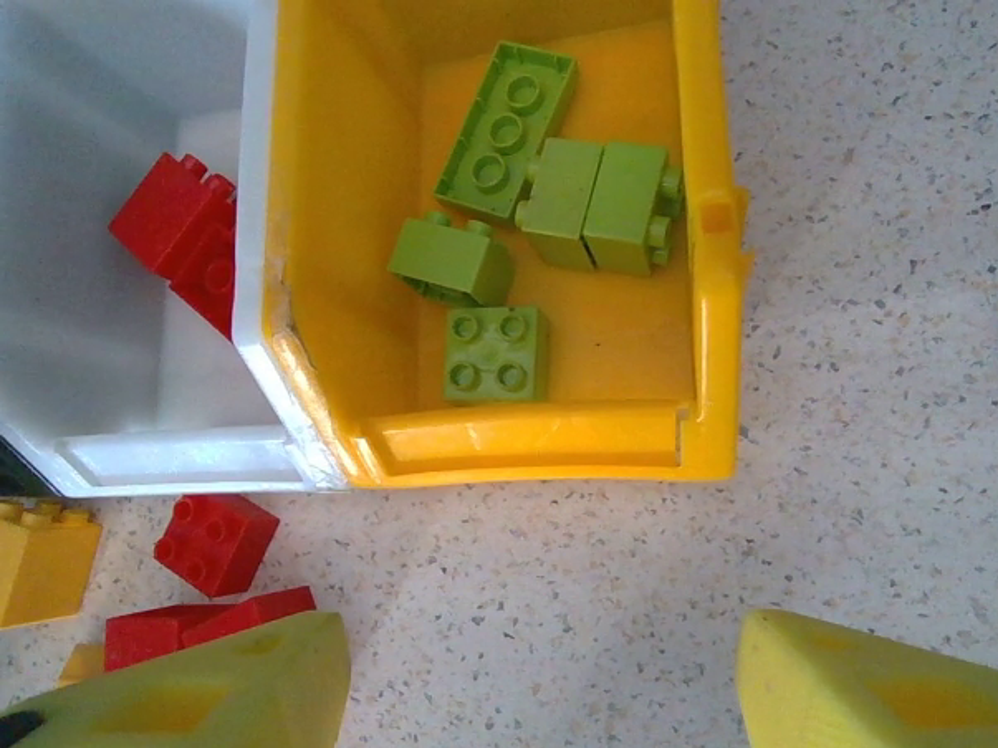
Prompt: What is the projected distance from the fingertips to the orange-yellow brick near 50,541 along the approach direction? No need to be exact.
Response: 13 centimetres

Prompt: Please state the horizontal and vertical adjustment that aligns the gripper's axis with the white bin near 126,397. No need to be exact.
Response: 16 centimetres left, then 4 centimetres down

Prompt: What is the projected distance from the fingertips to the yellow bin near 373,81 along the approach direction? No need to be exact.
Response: 17 centimetres

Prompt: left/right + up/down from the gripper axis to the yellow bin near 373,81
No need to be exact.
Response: 6 centimetres left, then 7 centimetres up

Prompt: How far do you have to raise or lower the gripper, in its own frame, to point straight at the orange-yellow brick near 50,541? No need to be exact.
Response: 9 centimetres down

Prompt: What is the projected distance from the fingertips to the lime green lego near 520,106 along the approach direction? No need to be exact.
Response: 18 centimetres

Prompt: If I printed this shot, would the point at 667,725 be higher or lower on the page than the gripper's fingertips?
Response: lower

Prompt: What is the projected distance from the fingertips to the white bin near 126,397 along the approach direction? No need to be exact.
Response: 16 centimetres

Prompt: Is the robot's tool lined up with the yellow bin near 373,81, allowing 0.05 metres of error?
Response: no

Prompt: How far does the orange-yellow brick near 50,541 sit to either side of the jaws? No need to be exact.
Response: 19 centimetres left

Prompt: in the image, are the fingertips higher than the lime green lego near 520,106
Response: no

